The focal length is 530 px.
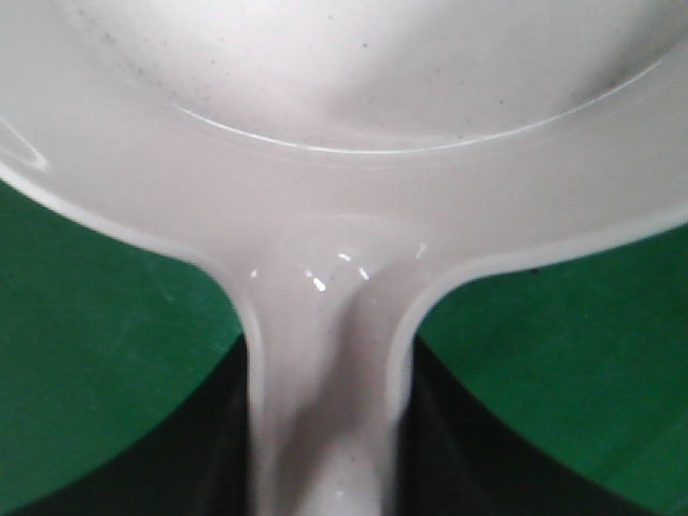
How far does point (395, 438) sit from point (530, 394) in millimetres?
143

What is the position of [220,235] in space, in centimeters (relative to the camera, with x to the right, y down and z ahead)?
(-2.5, -0.5, 10.7)

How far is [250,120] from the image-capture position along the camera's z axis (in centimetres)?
16.3

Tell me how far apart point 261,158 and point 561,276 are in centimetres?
10.8

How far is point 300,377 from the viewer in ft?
0.309

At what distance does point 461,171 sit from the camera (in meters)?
0.123

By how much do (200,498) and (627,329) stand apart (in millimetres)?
172

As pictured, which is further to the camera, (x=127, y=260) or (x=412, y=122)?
(x=127, y=260)

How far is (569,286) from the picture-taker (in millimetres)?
185

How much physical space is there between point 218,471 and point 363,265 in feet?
0.156

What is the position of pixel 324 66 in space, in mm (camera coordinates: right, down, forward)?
(-6, -57, 156)

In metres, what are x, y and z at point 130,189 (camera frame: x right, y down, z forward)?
(-0.045, -0.014, 0.110)

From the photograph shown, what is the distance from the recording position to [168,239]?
0.104 meters

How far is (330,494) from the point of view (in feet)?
0.321

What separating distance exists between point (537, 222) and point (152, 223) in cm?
7.6

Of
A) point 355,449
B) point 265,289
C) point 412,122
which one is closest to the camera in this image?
point 355,449

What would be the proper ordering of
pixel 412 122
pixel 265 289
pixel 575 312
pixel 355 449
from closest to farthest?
pixel 355 449
pixel 265 289
pixel 412 122
pixel 575 312

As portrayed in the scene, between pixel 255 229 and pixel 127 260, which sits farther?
pixel 127 260

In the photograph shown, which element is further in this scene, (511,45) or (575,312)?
(575,312)

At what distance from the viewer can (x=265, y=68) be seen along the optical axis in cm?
15.6

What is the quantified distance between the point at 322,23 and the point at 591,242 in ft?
0.276

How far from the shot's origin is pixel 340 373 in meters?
0.112

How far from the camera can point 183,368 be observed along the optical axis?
0.709 feet
